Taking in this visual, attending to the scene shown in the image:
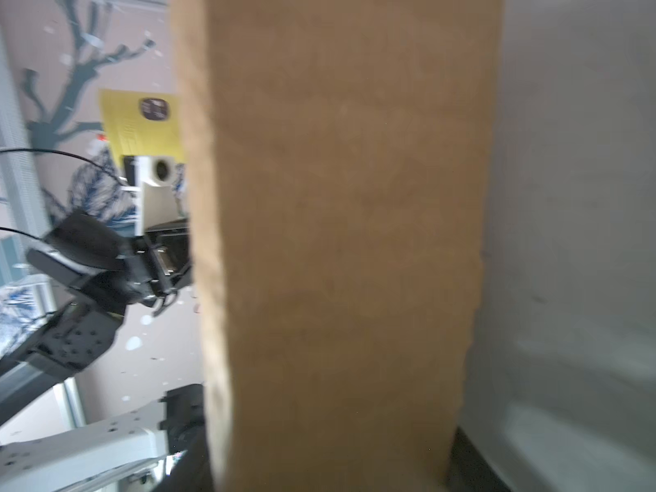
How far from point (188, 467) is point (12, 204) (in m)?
0.782

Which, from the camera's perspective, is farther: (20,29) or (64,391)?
(64,391)

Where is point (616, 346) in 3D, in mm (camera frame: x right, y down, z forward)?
(58, 19, 55)

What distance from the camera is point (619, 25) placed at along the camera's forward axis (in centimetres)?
4.6

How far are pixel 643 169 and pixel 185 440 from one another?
0.548 m

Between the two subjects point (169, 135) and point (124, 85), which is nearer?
point (169, 135)

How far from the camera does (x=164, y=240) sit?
28.9 centimetres

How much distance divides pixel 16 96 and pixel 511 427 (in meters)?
0.871

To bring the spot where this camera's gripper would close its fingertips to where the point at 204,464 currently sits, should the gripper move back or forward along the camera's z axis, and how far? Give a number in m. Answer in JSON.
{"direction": "back", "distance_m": 0.033}

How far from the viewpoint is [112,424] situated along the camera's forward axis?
422 millimetres

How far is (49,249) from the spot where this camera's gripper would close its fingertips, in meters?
0.371

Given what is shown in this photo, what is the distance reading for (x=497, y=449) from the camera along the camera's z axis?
84 millimetres

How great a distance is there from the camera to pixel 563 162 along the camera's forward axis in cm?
5.6

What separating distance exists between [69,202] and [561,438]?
845 millimetres

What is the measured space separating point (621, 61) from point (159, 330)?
2.858 ft

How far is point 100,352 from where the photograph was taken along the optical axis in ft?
1.126

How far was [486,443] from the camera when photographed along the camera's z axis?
8.8 centimetres

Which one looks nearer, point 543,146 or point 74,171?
point 543,146

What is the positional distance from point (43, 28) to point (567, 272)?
899mm

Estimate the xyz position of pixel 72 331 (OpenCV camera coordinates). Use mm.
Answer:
(-294, 92, 326)

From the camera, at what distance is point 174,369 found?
0.762 m

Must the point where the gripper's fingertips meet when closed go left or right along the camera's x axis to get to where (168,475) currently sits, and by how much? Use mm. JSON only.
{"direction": "left", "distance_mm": 36}

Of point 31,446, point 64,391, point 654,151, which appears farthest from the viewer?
point 64,391

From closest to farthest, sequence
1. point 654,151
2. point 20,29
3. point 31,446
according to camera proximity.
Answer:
1. point 654,151
2. point 31,446
3. point 20,29

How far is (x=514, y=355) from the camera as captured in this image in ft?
0.244

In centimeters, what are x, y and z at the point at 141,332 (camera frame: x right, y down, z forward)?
(-47.0, 20.3, 71.2)

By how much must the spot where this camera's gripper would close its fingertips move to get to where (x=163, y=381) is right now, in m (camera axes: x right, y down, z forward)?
(-0.439, 0.289, 0.659)
